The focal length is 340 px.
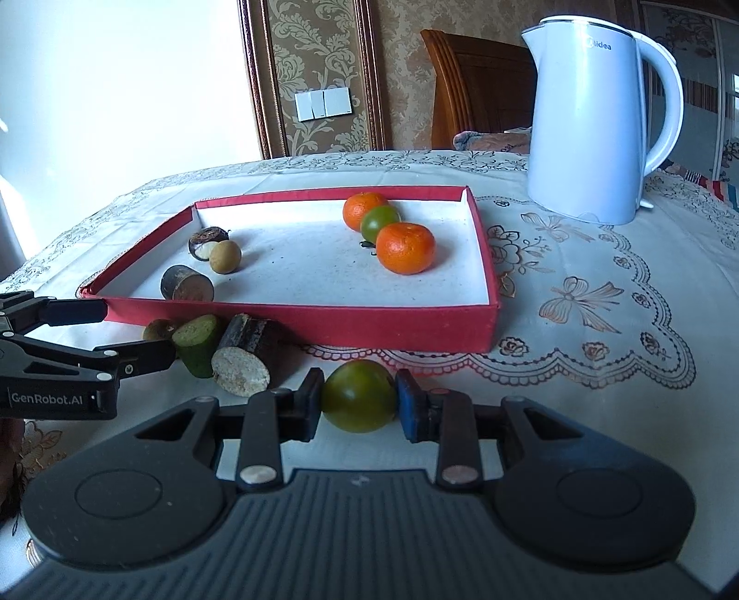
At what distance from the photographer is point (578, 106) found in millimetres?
267

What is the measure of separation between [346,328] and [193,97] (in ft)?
3.232

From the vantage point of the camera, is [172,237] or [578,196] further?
[172,237]

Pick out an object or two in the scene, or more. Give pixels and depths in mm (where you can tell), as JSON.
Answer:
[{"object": "green tomato", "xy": [359, 396], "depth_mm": 121}, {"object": "red tray", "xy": [393, 323], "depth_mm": 177}, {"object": "lace cloth", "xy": [601, 323]}, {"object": "white electric kettle", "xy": [596, 120], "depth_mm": 262}]

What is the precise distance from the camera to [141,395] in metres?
0.179

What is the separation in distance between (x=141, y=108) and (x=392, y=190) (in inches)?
36.80

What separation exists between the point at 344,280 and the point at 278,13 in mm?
965

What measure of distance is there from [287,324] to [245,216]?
0.736 feet

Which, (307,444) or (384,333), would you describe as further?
(384,333)

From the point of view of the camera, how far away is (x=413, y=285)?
24.2cm

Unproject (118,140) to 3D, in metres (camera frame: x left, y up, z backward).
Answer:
(0.732, 0.466, -0.791)

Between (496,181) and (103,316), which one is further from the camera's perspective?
(496,181)

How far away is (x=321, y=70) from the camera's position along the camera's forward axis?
0.889m

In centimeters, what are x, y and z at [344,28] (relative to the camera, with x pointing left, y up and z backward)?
(4.1, 82.4, -84.4)

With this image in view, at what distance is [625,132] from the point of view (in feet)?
0.831

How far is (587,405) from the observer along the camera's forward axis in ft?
0.451

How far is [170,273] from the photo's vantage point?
0.765ft

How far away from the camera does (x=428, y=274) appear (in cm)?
25.0
